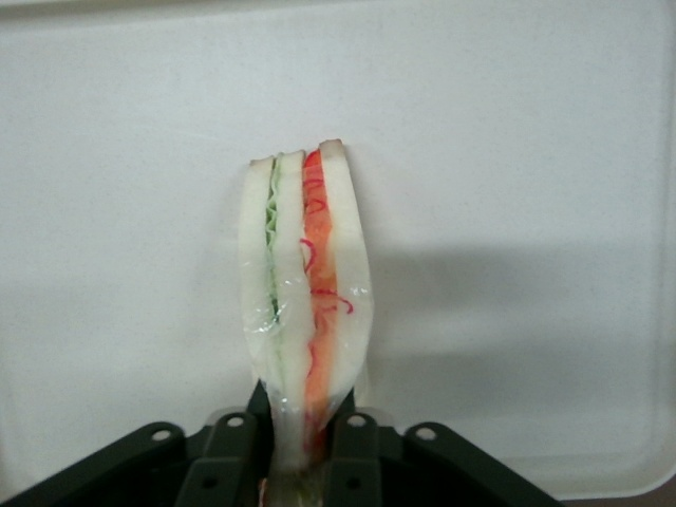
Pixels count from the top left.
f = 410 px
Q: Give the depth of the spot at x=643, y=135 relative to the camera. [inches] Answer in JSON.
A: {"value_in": 7.7}
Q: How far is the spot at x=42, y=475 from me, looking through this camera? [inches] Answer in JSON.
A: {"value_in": 9.0}
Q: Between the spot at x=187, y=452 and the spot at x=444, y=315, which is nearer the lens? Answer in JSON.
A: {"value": "spot at x=187, y=452"}
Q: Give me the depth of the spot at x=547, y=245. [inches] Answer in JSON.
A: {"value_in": 8.0}
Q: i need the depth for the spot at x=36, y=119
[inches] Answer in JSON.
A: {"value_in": 7.8}
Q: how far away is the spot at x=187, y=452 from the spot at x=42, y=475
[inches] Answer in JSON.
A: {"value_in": 7.3}
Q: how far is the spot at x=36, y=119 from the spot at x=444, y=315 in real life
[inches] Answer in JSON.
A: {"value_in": 8.8}
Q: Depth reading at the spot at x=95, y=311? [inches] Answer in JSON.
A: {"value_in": 8.4}
